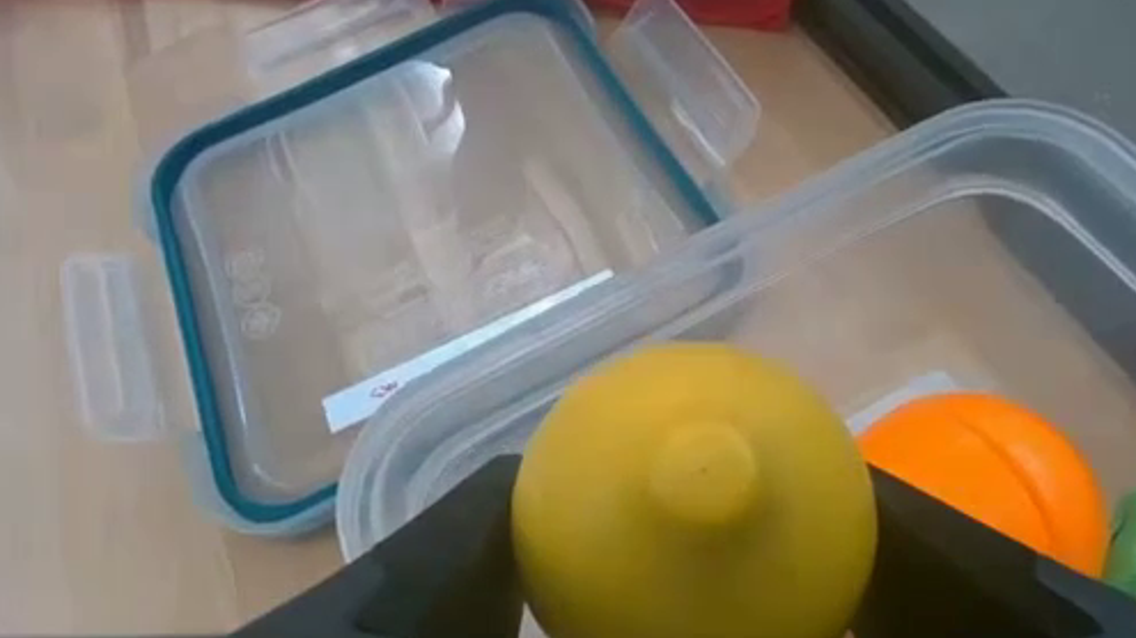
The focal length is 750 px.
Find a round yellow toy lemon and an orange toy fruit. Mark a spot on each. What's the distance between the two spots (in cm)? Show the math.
Round yellow toy lemon: at (694, 501), depth ≈ 7.5 cm
Orange toy fruit: at (969, 446), depth ≈ 14.4 cm
Gap across the image ≈ 6.1 cm
Depth gap = 14.4 - 7.5 = 6.9 cm
Straight-line distance = sqrt(gap across the image^2 + depth gap^2) = sqrt(6.1^2 + 6.9^2) = 9.2 cm
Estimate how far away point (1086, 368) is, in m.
0.197
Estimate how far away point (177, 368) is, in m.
0.235
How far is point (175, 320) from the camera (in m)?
0.244
